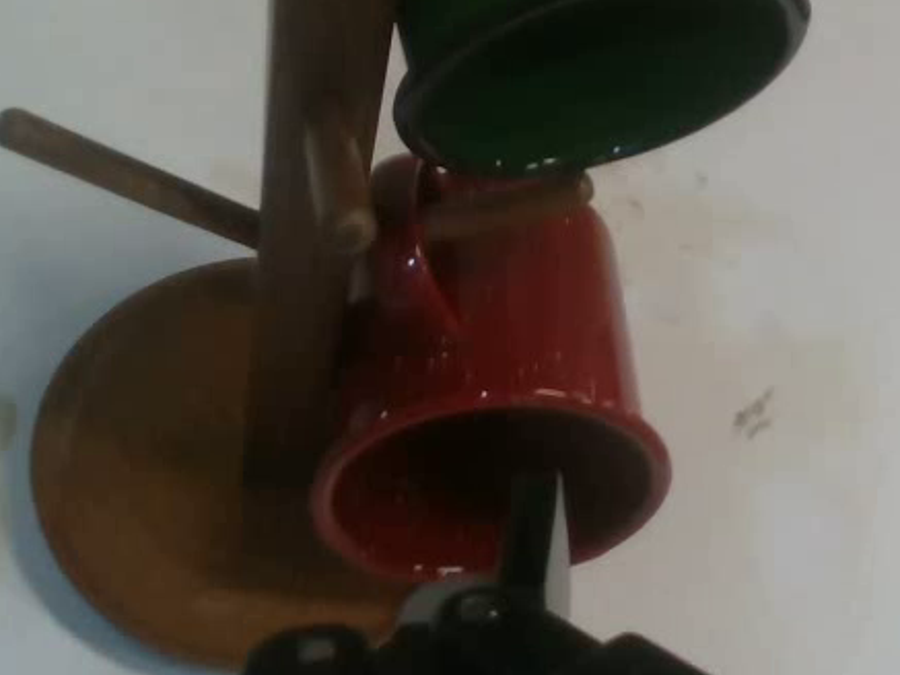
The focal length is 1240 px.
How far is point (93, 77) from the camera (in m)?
0.491
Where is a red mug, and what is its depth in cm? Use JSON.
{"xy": [489, 377], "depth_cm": 30.8}
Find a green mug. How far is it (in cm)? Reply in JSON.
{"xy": [557, 40], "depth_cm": 30.1}
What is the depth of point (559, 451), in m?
0.379
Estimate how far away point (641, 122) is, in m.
0.305
